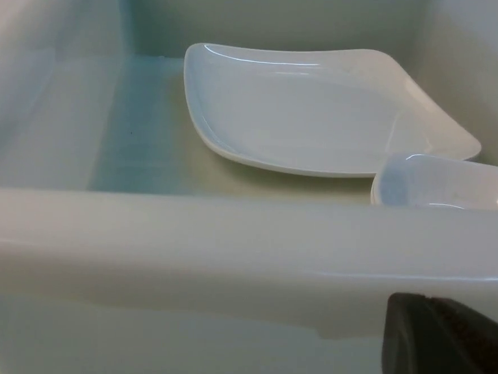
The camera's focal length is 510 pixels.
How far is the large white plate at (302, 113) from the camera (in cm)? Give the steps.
True size: about 24.9 cm
Edge pixels: (189, 107), (450, 117)
Apparent size = sqrt((450 - 189)^2 + (117 - 107)^2) = 261 px
Depth = focal length * true size / apparent size = 510 * 24.9 / 261 = 48.7 cm
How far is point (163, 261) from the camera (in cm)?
12.4
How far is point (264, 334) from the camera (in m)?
0.166
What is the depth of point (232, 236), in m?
0.131
